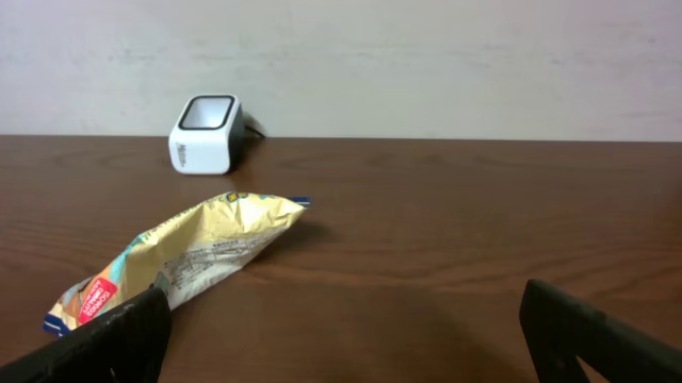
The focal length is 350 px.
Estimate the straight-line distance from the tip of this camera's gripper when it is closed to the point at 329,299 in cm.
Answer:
22.0

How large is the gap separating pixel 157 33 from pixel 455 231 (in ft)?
1.780

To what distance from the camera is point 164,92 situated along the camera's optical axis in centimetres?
60.1

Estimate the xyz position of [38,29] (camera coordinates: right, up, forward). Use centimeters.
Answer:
(-49.0, 26.4, 56.2)

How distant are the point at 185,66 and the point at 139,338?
1.935ft

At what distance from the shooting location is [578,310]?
73 mm

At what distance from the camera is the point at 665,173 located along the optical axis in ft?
1.555

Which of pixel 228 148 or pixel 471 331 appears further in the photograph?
pixel 228 148

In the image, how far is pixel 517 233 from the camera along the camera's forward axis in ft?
1.226

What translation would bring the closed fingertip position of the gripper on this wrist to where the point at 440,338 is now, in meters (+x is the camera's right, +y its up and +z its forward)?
(0.080, -0.081, 0.174)

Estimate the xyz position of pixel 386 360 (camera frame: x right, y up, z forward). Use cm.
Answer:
(3.6, -12.6, 25.5)

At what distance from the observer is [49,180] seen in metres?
0.511

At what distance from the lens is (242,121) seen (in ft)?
1.831

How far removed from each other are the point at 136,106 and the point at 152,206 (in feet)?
0.910

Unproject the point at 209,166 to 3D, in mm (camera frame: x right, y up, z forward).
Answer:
(-185, 34, 497)

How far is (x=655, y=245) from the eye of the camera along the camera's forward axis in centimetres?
35.1

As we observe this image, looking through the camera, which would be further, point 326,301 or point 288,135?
point 288,135

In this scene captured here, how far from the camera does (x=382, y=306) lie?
11.70 inches

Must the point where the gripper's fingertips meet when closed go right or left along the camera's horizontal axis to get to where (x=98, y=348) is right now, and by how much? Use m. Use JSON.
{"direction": "left", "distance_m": 0.047}

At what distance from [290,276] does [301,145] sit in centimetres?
30.4

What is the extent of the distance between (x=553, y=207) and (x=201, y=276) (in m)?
0.399

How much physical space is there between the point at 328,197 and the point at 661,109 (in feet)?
1.822

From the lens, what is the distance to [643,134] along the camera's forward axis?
570 mm

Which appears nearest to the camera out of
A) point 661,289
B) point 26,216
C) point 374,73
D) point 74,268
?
point 661,289

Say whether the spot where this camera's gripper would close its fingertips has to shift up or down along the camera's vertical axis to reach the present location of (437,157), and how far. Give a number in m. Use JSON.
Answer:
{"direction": "up", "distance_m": 0.085}

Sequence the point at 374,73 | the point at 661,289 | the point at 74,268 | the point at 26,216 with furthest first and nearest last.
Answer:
1. the point at 374,73
2. the point at 26,216
3. the point at 74,268
4. the point at 661,289
